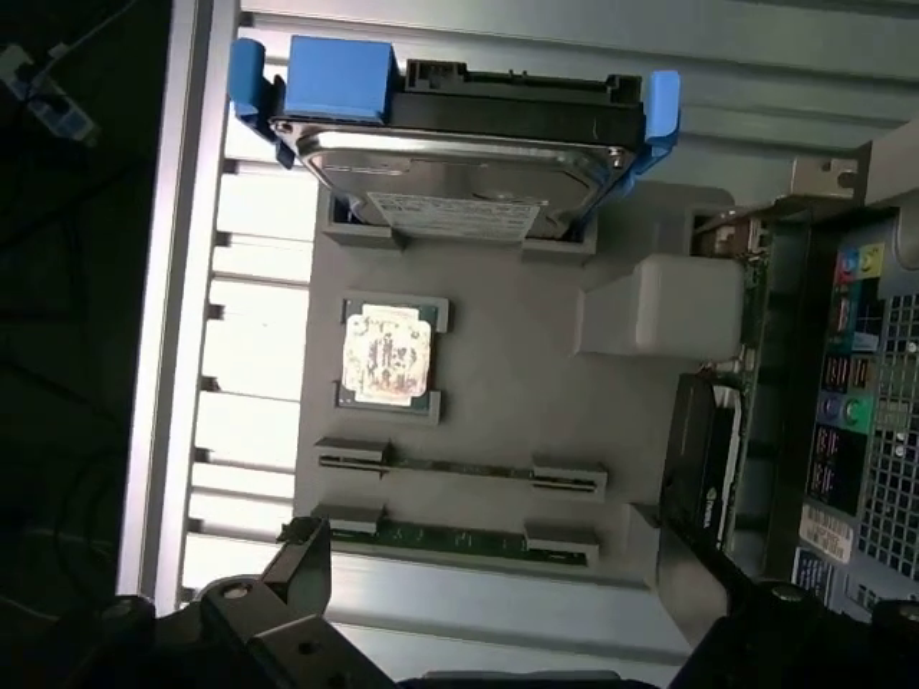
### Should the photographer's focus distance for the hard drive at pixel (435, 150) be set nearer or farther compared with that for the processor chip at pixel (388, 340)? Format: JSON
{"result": "nearer"}

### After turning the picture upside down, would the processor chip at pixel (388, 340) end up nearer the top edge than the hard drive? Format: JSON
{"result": "yes"}

